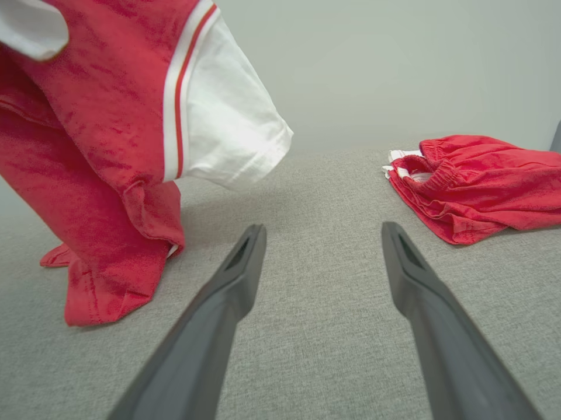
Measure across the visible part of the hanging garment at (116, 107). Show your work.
Physical span ≈ 18.6 cm
Endpoints: (2, 176), (233, 38)
Span in the image = √((233 - 2)² + (176 - 38)²) = 269 px
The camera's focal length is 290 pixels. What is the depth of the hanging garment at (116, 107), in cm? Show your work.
Depth = focal length × physical span / span in the image = 290 × 18.6 / 269 = 20.1 cm
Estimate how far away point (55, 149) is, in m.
0.19
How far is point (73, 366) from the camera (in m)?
0.20
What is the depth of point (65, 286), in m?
0.26
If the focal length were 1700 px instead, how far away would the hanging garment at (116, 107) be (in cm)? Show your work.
Depth = focal length × physical span / span in the image = 1700 × 18.6 / 269 = 117.5 cm
